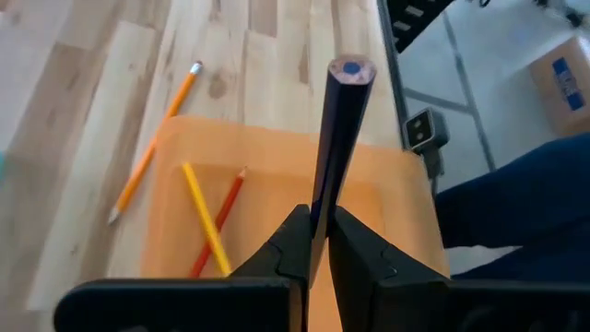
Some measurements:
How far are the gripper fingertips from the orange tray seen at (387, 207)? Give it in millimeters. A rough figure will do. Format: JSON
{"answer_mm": 260}
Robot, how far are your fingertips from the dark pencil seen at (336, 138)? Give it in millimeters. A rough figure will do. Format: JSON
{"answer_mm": 50}
